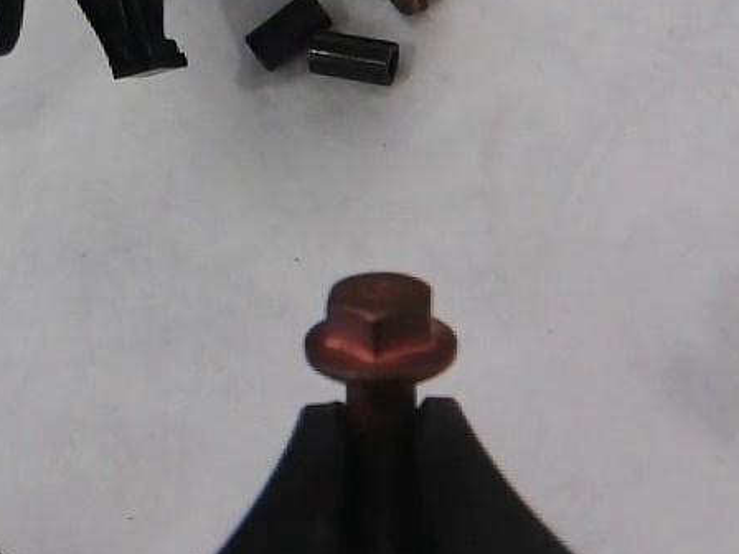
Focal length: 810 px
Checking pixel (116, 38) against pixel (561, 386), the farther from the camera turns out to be pixel (561, 386).
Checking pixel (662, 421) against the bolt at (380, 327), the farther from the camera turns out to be pixel (662, 421).
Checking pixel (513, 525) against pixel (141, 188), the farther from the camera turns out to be pixel (141, 188).
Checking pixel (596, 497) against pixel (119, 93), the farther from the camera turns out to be pixel (119, 93).
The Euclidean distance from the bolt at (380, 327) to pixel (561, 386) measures 222 millimeters.
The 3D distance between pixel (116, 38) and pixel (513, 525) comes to 220 millimeters.
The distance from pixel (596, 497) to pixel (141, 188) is 219 millimeters.
